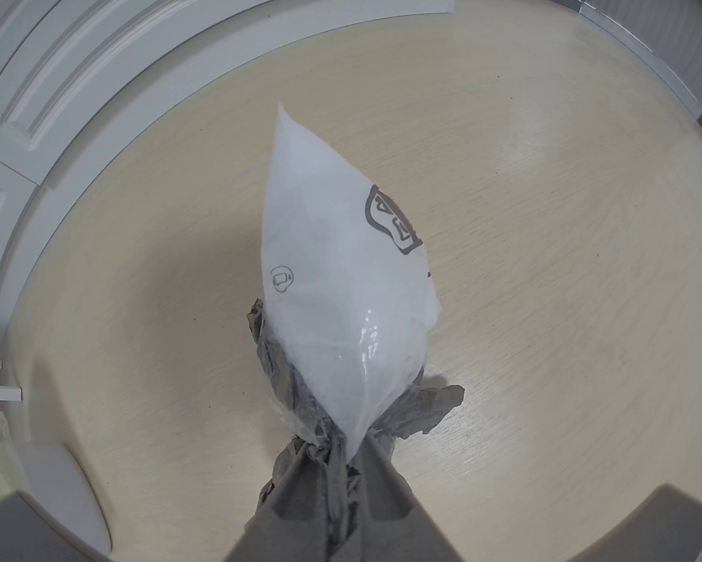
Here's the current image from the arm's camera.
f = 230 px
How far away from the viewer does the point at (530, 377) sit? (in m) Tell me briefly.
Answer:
Relative to the camera, the point at (530, 377) sits at a depth of 0.118m.
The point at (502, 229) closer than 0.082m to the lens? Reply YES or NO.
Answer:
NO.
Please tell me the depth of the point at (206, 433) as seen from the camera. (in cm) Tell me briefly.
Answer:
The point at (206, 433) is at a depth of 12.3cm.
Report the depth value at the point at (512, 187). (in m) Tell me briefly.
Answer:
The camera sees the point at (512, 187) at a depth of 0.158m.
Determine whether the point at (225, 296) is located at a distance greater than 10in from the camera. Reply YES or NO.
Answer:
NO.
